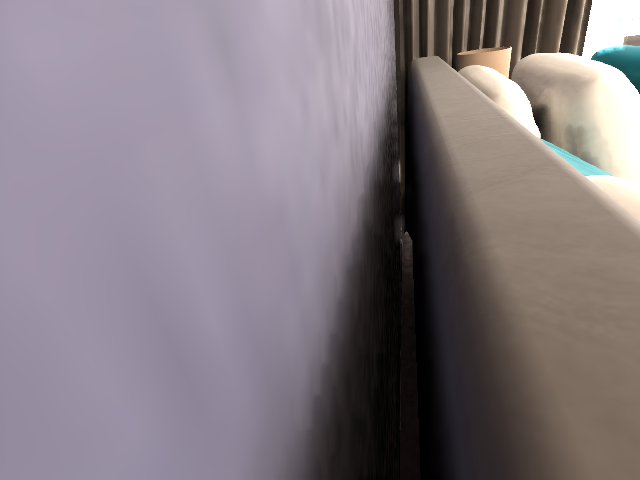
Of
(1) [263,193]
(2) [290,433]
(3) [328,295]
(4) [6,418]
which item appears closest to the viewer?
(4) [6,418]

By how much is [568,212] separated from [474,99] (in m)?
0.415

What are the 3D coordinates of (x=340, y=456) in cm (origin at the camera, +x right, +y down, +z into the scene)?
(1.5, 15.9, 25.8)

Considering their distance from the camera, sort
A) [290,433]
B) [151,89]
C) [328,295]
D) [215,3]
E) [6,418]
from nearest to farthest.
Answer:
[6,418]
[151,89]
[215,3]
[290,433]
[328,295]

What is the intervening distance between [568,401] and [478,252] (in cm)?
9.7

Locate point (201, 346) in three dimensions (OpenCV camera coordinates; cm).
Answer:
(-3.0, 2.7, 9.0)

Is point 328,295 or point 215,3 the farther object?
point 328,295

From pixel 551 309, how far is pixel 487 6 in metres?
1.965

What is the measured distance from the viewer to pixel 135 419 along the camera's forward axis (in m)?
0.068

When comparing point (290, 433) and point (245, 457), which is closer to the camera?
point (245, 457)

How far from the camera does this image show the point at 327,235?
0.231 metres

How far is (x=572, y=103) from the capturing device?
81.1cm

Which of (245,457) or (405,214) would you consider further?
(405,214)

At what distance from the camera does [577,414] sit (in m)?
0.112

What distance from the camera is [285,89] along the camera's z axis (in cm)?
15.6

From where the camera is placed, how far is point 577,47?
163.7 centimetres

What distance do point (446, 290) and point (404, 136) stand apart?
1.924 metres

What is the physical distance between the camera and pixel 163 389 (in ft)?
0.248

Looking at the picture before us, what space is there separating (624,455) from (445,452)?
0.123 meters

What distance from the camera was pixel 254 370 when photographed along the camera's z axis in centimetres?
12.0

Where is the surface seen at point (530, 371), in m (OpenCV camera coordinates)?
(0.078, 0.049, 0.130)

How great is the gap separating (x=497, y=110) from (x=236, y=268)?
50.0 centimetres

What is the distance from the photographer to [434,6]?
1.659 meters
